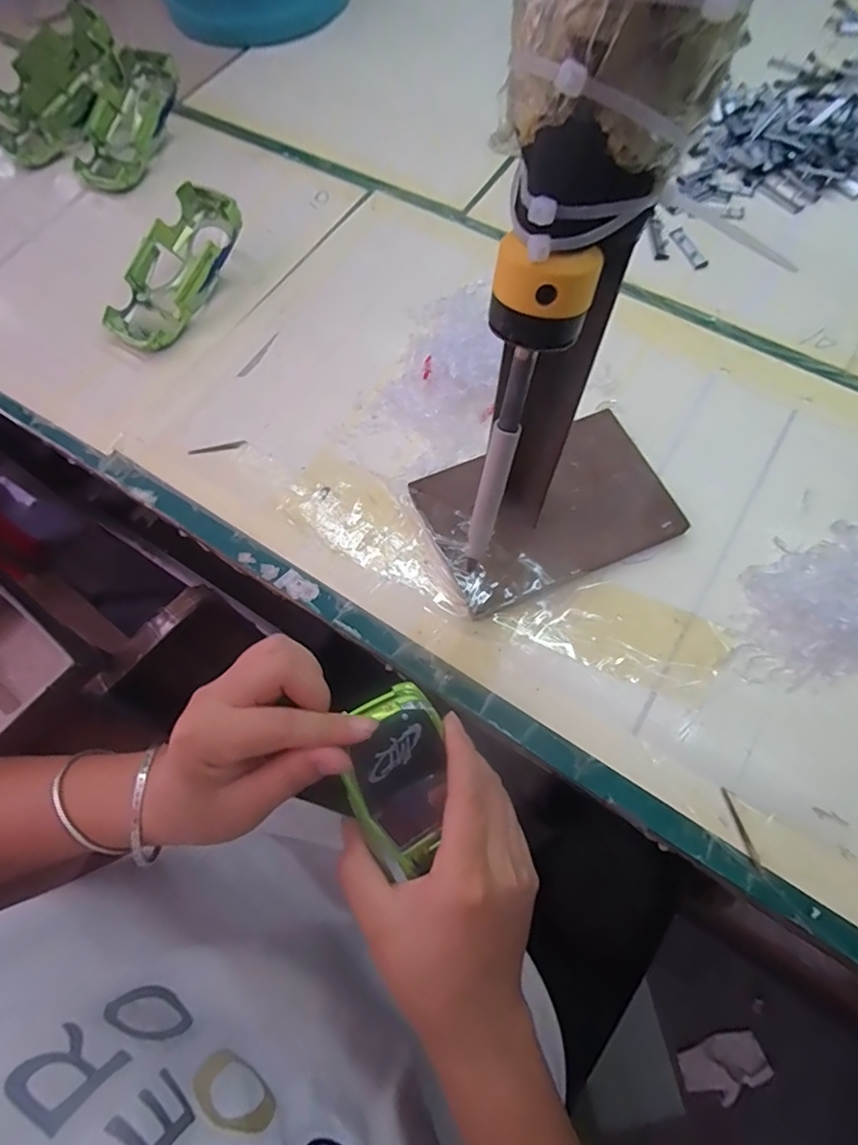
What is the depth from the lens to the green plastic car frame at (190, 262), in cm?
42.2
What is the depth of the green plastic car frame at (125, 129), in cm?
50.0
